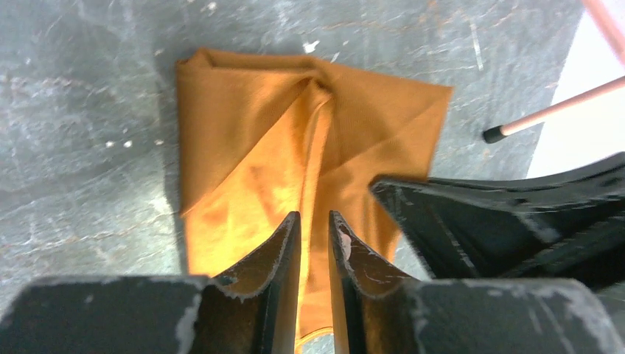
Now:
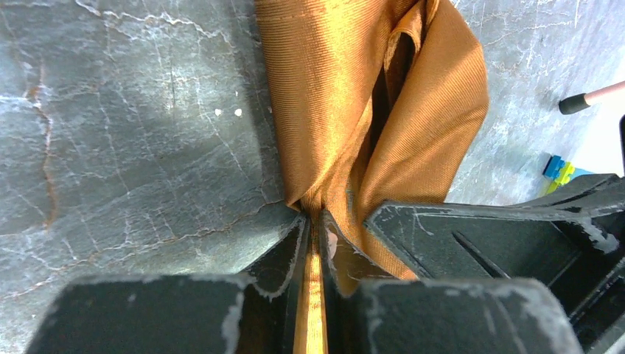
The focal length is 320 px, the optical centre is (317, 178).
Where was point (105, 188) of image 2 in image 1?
[12, 198]
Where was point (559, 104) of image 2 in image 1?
[483, 134]
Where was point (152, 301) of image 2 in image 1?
on the gripper
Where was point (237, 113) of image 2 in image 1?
[127, 145]
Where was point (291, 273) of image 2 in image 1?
on the gripper
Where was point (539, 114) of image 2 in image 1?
[460, 143]
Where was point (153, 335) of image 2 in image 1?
on the gripper
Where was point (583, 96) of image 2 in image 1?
[500, 127]
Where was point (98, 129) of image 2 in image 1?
[6, 156]
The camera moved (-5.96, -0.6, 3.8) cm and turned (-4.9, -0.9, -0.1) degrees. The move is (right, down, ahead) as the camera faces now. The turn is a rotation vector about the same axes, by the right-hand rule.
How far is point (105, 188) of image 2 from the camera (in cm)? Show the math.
Match in image 1: (12, 198)
Lens distortion: small
Without the rotation = (12, 198) rotated by (4.9, 0.9, 0.1) degrees = (22, 170)
Shift in x = 22 - 105 = -83 px
Pixels from centre = 22 - 317 = -295 px
Depth = (focal length * move right - pixels from centre * move ahead) / shift = (320 * (-5.96) - (-295) * 3.8) / (-83) = (-1907.2 - (-1121)) / (-83) = -786.2 / (-83) = 9.5 cm
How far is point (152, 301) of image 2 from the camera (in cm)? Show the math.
Match in image 1: it moves with the camera, so can't triangulate
Estimated depth: about 3.2 cm
